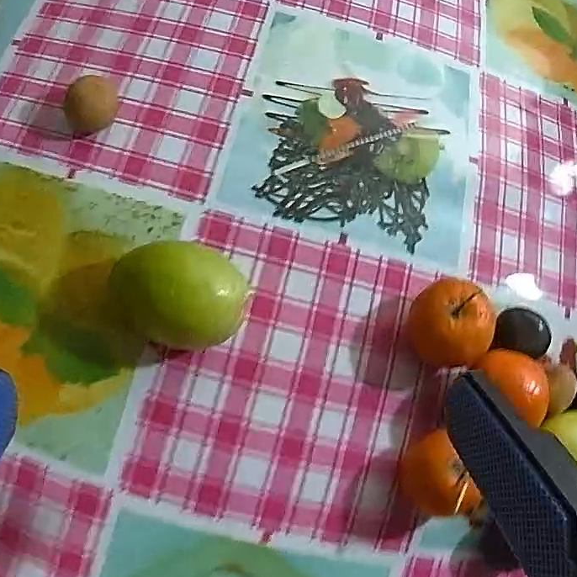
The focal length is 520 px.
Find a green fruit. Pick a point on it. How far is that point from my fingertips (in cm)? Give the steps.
Where the fingertips would meet: at (225, 353), depth ≈ 13.1 cm
Green fruit: at (177, 293), depth ≈ 17.6 cm
Forward = object depth - fingertip depth = 17.6 - 13.1 = 4.5 cm
Right of the fingertips ≈ -1.7 cm
Down from the fingertips ≈ -0.9 cm
Straight-line distance = √(forward² + right² + down²) = √(4.5² + (-1.7)² + (-0.9)²) = 4.9 cm
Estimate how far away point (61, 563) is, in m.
0.16
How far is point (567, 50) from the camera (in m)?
0.27
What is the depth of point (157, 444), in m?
0.19
